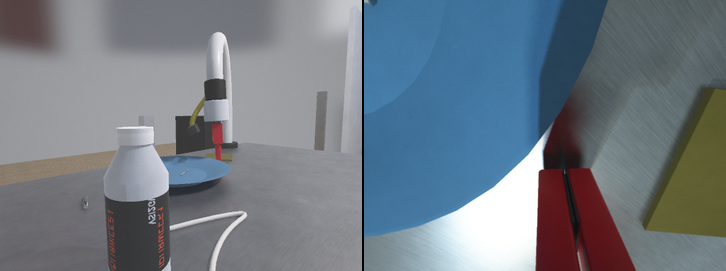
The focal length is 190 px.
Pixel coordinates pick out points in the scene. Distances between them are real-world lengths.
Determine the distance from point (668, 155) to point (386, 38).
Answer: 13.6cm
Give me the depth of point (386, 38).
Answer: 7.3cm
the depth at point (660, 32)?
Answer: 7.7cm
